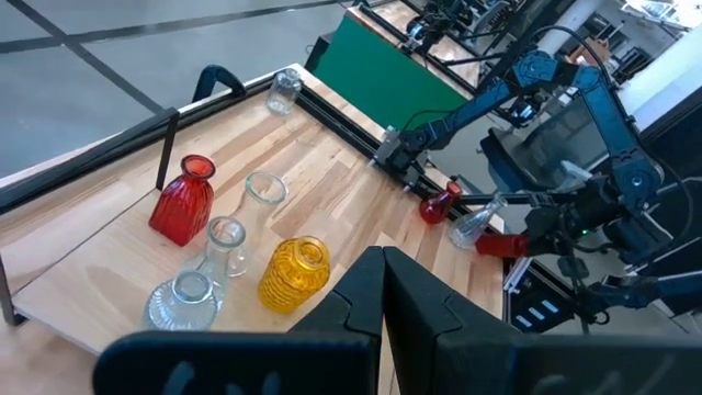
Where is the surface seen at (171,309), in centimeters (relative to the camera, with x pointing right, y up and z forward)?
(-14.9, -9.0, 29.0)

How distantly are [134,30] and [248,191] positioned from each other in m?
2.415

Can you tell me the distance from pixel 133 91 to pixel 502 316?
1.986 metres

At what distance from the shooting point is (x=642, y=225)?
574mm

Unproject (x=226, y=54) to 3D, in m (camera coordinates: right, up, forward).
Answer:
(-0.898, 1.040, 2.509)

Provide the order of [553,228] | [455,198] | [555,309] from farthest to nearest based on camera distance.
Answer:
1. [555,309]
2. [455,198]
3. [553,228]

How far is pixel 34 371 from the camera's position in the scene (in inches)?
13.20

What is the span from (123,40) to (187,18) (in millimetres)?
650

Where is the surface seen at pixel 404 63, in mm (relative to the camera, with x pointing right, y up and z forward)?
(244, 659, 1696)

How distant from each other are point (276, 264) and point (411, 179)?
54.2 centimetres

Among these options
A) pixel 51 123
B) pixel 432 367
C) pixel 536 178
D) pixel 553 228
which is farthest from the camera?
pixel 536 178

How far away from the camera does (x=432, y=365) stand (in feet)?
0.201

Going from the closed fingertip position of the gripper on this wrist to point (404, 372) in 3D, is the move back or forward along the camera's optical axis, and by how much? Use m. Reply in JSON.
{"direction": "back", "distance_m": 0.031}

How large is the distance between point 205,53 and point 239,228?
2449 mm

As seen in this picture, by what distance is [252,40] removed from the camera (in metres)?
2.823

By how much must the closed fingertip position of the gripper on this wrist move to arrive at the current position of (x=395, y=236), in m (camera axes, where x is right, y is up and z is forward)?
(0.078, -0.055, 0.636)

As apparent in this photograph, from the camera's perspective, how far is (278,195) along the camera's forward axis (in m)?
0.382

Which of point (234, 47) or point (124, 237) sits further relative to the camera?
point (234, 47)

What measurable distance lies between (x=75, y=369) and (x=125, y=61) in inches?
82.49

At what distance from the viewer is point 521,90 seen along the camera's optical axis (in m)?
0.675

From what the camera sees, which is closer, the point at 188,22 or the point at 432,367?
the point at 432,367

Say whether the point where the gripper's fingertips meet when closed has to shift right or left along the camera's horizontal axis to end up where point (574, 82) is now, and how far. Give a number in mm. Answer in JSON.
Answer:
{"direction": "right", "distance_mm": 370}

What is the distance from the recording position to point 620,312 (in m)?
3.002

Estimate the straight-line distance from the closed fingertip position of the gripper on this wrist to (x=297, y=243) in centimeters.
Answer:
31.5

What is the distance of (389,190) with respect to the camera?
2.775ft

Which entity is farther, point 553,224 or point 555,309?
point 555,309

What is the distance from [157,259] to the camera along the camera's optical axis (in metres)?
0.417
